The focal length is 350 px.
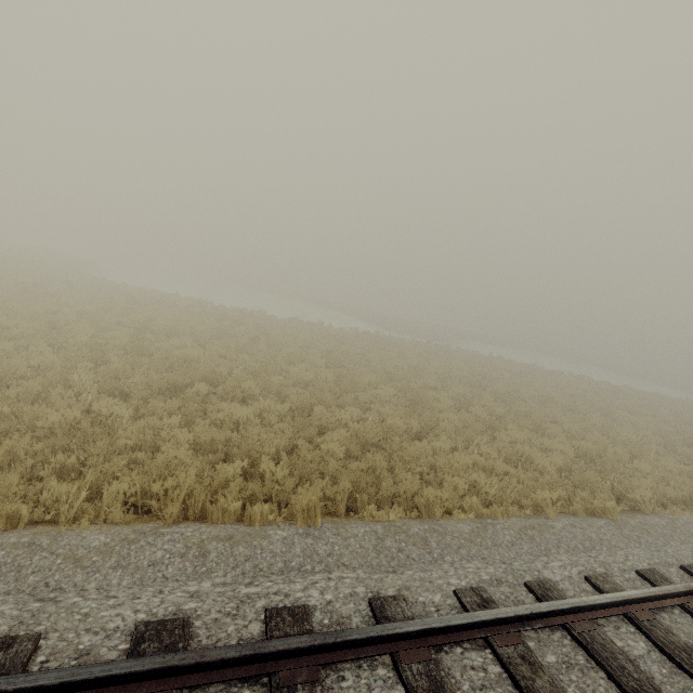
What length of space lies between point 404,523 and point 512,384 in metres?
15.4

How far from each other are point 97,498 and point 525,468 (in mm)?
9439

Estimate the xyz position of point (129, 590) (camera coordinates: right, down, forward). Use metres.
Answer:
(-2.08, 2.34, 3.32)

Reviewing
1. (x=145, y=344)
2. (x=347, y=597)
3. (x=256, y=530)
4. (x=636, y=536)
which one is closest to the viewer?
(x=347, y=597)

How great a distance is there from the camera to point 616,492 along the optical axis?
8.77 m

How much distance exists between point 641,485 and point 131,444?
38.8 ft

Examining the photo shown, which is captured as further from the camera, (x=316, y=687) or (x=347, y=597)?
(x=347, y=597)

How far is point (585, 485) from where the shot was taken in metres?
8.57

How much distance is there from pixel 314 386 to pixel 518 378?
1512 cm

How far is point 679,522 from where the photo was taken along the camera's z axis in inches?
290

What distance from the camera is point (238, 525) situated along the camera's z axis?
4656 mm

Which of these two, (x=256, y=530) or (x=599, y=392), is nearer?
(x=256, y=530)

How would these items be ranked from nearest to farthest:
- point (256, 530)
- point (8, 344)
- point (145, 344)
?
1. point (256, 530)
2. point (8, 344)
3. point (145, 344)

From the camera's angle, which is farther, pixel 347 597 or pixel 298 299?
pixel 298 299

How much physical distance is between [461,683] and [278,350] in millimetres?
13472

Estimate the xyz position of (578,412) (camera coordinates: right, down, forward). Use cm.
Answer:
(1153, 325, 1720)

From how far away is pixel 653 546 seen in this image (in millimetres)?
6207

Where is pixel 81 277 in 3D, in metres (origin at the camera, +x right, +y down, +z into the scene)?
(-20.27, -5.26, 26.53)

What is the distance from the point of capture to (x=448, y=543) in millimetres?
5090

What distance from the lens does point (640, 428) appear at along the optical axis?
53.9 feet
